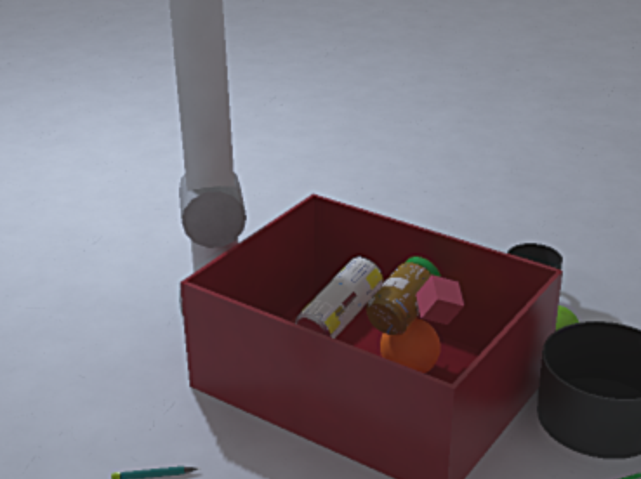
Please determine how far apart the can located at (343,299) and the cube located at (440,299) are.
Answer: Around 0.12 m
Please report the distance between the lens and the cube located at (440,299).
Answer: Around 1.31 m
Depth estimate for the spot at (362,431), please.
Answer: Around 1.25 m
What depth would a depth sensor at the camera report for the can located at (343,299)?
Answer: Around 1.31 m
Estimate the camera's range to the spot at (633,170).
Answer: Around 1.99 m
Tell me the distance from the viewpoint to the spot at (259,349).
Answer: Around 1.30 m
